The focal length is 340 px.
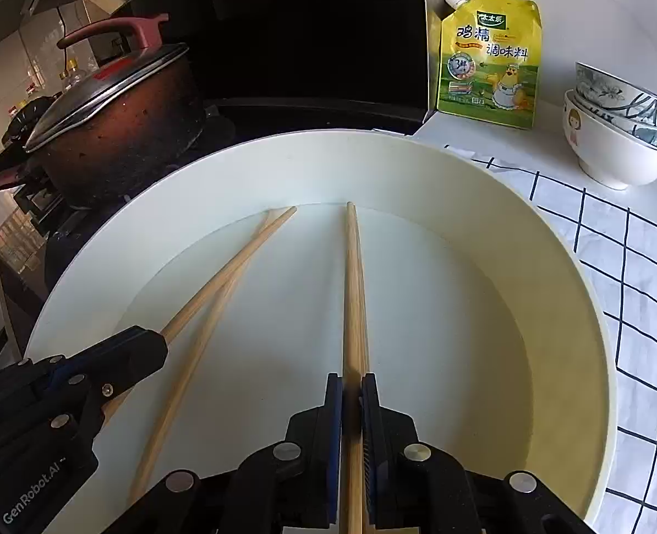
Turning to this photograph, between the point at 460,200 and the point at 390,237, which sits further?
the point at 390,237

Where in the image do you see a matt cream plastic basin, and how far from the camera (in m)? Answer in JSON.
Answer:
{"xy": [557, 263], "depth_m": 0.124}

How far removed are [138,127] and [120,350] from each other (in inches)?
8.16

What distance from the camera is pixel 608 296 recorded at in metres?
0.182

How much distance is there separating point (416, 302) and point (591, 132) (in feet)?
0.827

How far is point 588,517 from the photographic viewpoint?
5.4 cm

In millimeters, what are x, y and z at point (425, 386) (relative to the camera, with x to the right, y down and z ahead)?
(46, 56, 149)

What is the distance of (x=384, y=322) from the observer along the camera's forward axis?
17.5cm

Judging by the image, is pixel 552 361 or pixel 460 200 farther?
pixel 460 200

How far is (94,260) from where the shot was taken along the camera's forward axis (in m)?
0.188

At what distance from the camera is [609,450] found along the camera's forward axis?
0.065 m

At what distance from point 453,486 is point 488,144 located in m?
0.364

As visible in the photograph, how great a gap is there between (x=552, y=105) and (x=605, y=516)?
1.395 ft

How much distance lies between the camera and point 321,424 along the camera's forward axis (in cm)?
8.2

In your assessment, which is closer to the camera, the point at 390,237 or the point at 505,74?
the point at 390,237

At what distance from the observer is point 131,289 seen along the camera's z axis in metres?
0.218

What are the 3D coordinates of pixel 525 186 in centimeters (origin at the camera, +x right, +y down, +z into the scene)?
(16.9, -7.5, 25.4)

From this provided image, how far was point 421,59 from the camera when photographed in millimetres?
328
